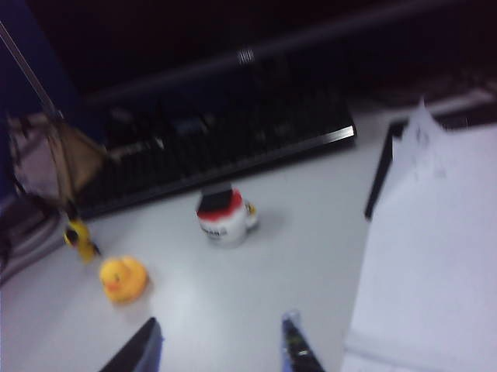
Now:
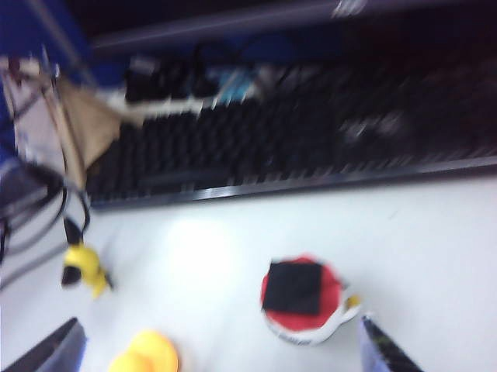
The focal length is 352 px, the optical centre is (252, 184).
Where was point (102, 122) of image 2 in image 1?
[90, 157]
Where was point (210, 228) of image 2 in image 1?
[170, 209]
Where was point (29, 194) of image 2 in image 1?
[27, 219]
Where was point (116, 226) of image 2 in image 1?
[100, 223]
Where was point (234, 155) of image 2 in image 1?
[185, 160]
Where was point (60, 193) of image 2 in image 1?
[54, 215]
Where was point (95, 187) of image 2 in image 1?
[83, 200]
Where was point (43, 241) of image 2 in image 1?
[41, 243]
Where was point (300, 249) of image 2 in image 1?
hidden
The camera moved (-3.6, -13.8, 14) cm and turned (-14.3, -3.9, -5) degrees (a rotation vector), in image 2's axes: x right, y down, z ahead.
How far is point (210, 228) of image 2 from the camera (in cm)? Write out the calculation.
Match in image 1: (170, 209)
Lens distortion: small
With the camera's turn undone = (170, 209) rotated by (14.3, 3.9, 5) degrees = (196, 114)
Parallax in y = 114 - 228 = -114 px
Pixels from centre = 114 - 184 = -70 px
Depth = (focal length × move down - pixels from centre × move ahead) / parallax = (352 × (-13.8) - (-70) × 14) / (-114) = (-4857.6 - (-980)) / (-114) = -3877.6 / (-114) = 34.0 cm
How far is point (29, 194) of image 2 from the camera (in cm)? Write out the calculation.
Match in image 1: (27, 219)
Lens distortion: small
With the camera's turn undone = (27, 219) rotated by (14.3, 3.9, 5) degrees = (58, 113)
Parallax in y = 113 - 194 = -81 px
Pixels from centre = 113 - 184 = -71 px
Depth = (focal length × move down - pixels from centre × move ahead) / parallax = (352 × (-13.8) - (-71) × 14) / (-81) = (-4857.6 - (-994)) / (-81) = -3863.6 / (-81) = 47.7 cm
